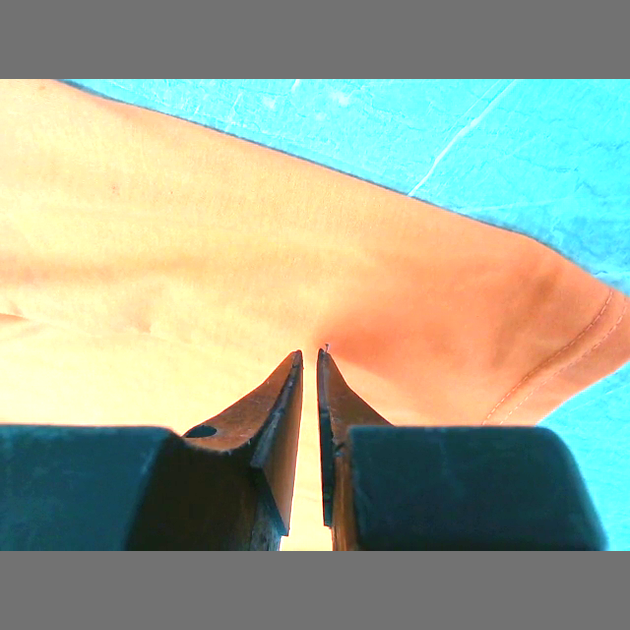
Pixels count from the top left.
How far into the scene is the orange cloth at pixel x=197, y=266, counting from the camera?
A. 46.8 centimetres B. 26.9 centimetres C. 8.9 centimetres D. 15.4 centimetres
D.
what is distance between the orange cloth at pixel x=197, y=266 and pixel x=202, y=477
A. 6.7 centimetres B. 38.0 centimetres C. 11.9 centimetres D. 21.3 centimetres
C.
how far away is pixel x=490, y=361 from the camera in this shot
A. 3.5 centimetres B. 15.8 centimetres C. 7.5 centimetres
B.
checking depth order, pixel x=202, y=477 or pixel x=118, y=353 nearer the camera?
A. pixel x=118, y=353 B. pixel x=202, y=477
B.
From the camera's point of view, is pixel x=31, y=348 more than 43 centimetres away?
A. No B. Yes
A.
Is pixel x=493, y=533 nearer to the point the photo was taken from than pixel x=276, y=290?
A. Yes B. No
A.
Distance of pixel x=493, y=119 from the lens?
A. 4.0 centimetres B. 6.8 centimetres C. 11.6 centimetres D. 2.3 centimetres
C.
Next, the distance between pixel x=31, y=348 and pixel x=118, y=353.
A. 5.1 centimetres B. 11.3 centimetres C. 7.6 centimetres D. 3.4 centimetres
A.
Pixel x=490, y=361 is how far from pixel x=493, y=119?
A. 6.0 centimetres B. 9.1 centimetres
B.
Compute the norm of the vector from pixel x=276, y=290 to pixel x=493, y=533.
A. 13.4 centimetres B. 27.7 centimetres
A.
